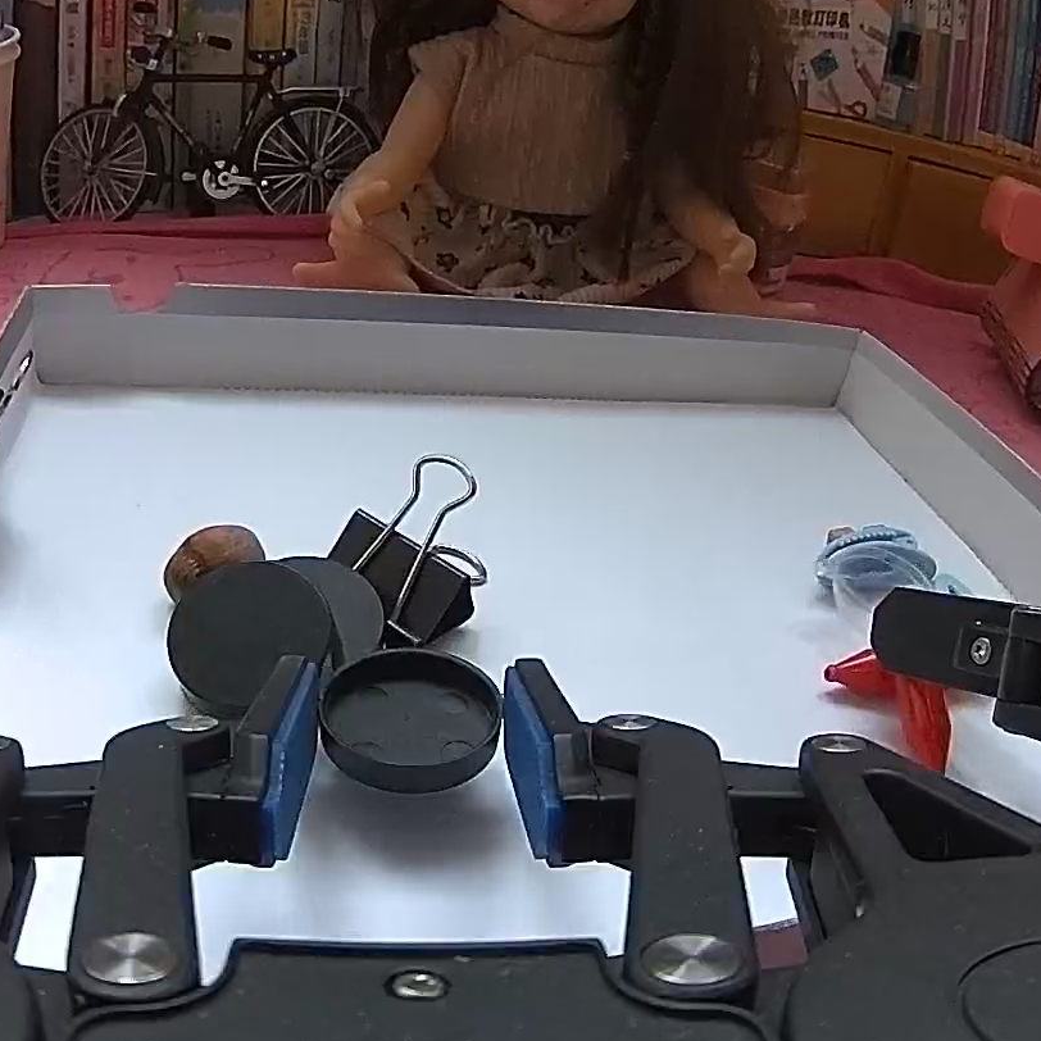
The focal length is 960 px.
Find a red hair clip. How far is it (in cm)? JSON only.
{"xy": [918, 713], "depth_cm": 19.1}
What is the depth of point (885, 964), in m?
0.05
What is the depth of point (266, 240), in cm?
44.1
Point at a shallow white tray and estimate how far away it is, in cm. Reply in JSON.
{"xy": [426, 317], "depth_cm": 30.9}
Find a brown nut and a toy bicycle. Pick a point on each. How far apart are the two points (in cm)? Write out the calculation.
Brown nut: pixel (207, 559), depth ~ 20.2 cm
Toy bicycle: pixel (207, 139), depth ~ 45.3 cm
Offset across the image ~ 18.9 cm
Depth offset = 45.3 - 20.2 = 25.1 cm
Straight-line distance = sqrt(offset across the image**2 + depth offset**2) = sqrt(18.9**2 + 25.1**2) = 31.4 cm
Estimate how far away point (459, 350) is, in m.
0.31
